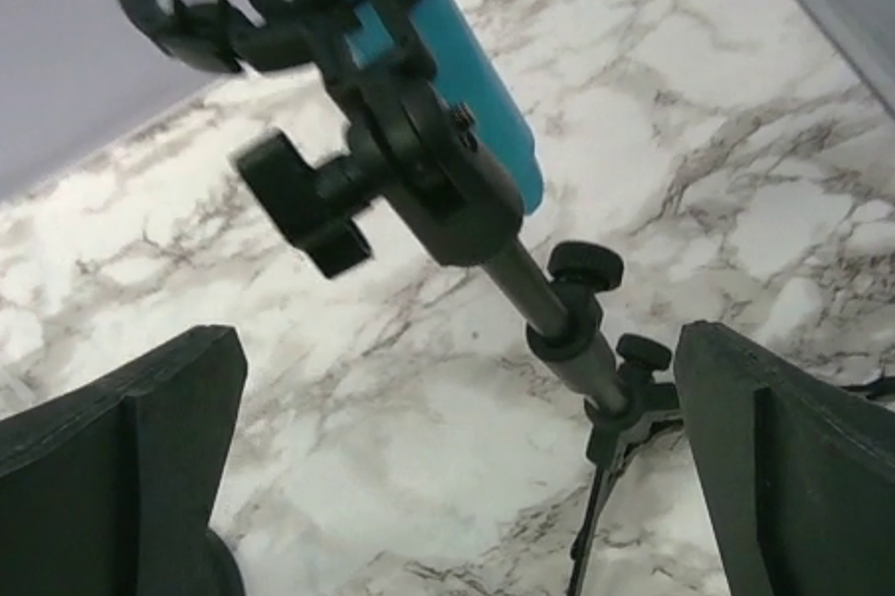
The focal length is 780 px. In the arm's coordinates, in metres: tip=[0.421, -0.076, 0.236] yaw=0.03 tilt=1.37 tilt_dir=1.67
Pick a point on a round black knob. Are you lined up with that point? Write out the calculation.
Round black knob: pixel (577, 262)
Where the gripper would land if lowered straight down: (643, 513)
Error right in the image ≈ 0.012 m (measured parallel to the ground, though from here the point appears left of the landing spot)
Error up in the image ≈ 0.045 m
Image right, in the arm's axes = (cos(yaw), sin(yaw)) = (cos(0.03), sin(0.03)) = (1.000, 0.030)
Image up, in the arm's axes = (-sin(yaw), cos(yaw)) = (-0.030, 1.000)
Move = error right · image right + error up · image up = 0.012 · (1.000, 0.030) + 0.045 · (-0.030, 1.000) = (0.011, 0.045) m
Goal = tip + move = (0.421, -0.076) + (0.011, 0.045) = (0.432, -0.031) m
Distance to move = √(0.011² + 0.045²) = 0.046 m
Lined up (within 0.02 m)? 0.046 ≥ 0.02, so no
